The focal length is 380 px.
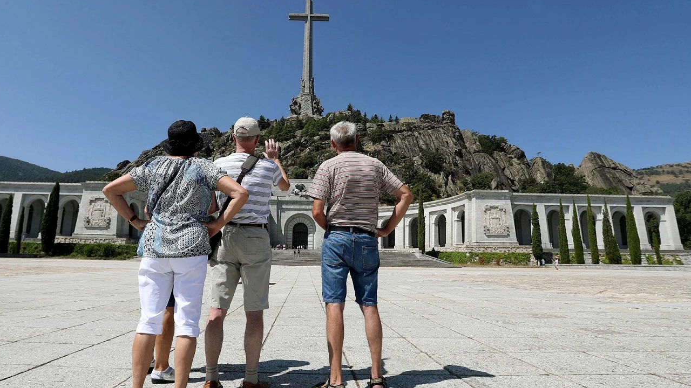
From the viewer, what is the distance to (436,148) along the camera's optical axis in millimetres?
79483

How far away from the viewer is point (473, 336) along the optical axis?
4761mm

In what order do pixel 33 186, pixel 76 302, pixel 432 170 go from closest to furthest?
1. pixel 76 302
2. pixel 33 186
3. pixel 432 170

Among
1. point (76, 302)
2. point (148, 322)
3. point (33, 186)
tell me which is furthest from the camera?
point (33, 186)

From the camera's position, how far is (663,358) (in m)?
3.86

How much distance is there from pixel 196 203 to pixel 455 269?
26823mm

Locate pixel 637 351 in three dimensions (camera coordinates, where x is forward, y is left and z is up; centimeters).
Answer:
(414, -294, -160)

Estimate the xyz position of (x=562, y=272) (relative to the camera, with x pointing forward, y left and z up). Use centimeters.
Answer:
(2394, -1285, -471)

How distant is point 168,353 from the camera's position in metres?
2.76

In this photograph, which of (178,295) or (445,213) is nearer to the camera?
(178,295)

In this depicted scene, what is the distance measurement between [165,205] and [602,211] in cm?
4882

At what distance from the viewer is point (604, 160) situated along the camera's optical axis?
80.1 metres

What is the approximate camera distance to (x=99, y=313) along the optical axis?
5.55 meters

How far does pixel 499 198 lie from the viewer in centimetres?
3782

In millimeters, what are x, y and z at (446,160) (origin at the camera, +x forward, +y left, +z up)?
(77045, -19682, 6558)

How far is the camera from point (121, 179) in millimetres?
2636

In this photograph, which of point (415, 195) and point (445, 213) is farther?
point (415, 195)

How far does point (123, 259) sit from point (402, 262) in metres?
24.3

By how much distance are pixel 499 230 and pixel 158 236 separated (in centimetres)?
3777

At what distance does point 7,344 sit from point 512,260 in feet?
117

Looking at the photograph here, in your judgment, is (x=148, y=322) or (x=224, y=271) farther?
(x=224, y=271)

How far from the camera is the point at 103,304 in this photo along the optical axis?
6445mm

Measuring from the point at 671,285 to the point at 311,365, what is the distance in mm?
15831
